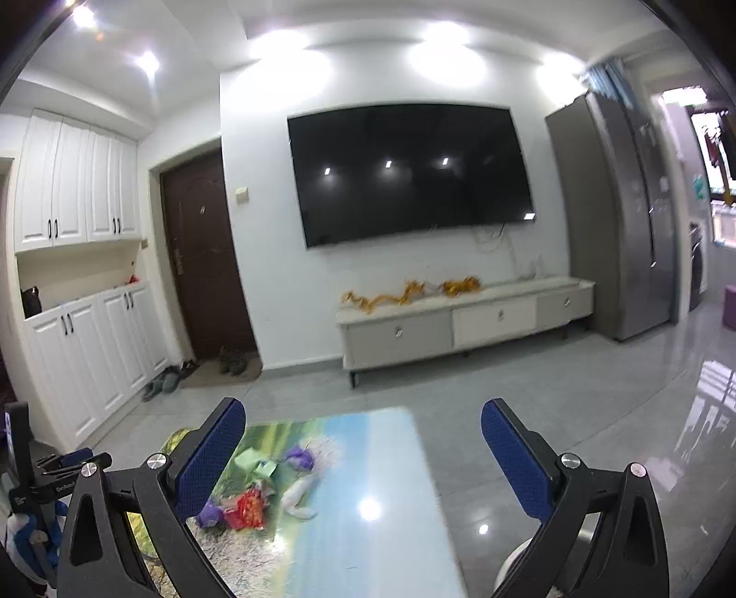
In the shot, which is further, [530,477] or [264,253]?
[264,253]

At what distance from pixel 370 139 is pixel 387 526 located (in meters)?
1.782

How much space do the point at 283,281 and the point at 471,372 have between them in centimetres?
127.3

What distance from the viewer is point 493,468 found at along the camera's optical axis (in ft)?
2.758

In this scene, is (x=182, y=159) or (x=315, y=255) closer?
(x=315, y=255)

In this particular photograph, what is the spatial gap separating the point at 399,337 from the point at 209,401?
1330 millimetres

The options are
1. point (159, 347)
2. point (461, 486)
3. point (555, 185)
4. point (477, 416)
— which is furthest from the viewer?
point (159, 347)

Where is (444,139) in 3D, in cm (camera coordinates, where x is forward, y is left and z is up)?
(146.5, -50.7, 113.7)

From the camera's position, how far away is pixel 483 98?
1.434 metres

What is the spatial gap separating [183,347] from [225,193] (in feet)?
4.802

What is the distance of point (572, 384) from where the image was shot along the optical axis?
1.163m

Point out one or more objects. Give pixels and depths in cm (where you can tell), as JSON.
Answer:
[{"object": "black TV", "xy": [410, 172], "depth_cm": 152.3}, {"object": "table", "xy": [368, 552], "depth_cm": 25.9}, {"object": "red wrapper", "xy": [249, 504], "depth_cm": 31.4}, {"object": "low TV cabinet", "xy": [465, 322], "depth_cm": 156.0}, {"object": "purple wrapper", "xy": [301, 458], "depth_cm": 41.3}, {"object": "grey fridge", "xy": [626, 211]}]

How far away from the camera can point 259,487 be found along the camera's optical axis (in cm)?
35.7

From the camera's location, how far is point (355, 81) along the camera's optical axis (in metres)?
1.387

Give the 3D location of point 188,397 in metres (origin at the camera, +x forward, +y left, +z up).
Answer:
(1.756, 1.299, -0.566)

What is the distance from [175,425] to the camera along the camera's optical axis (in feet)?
4.550

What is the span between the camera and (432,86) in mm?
1407

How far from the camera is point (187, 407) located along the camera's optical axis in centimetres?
160.8
